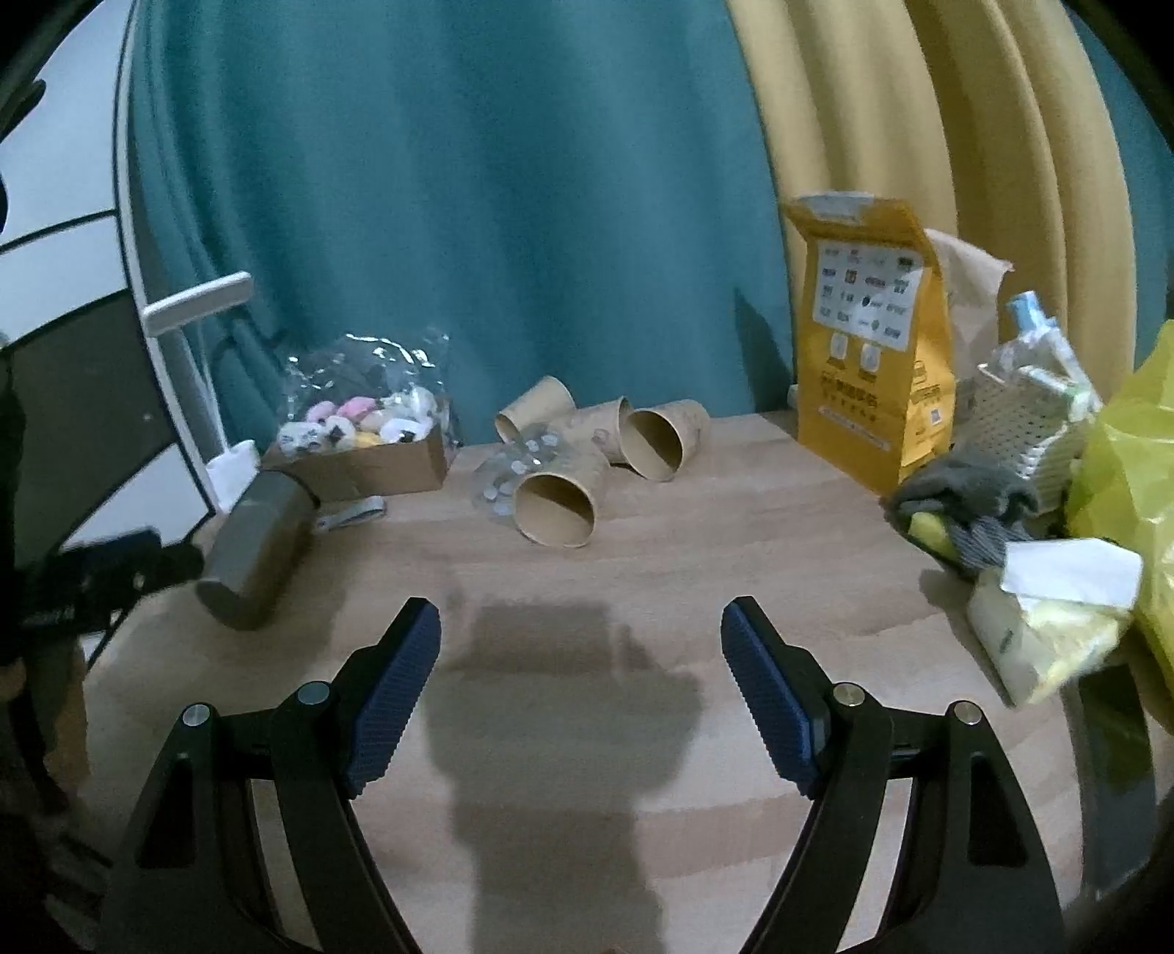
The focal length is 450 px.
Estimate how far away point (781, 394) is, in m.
0.547
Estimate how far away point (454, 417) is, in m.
0.564
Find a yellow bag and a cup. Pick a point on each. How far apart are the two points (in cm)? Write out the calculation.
Yellow bag: pixel (874, 349), depth ≈ 31.1 cm
Cup: pixel (548, 402), depth ≈ 54.6 cm
Offset in the image plane ≈ 28.6 cm
Depth offset = 54.6 - 31.1 = 23.5 cm
Total distance = √(offset in the image plane² + depth offset²) = √(28.6² + 23.5²) = 37.0 cm
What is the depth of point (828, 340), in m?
0.366
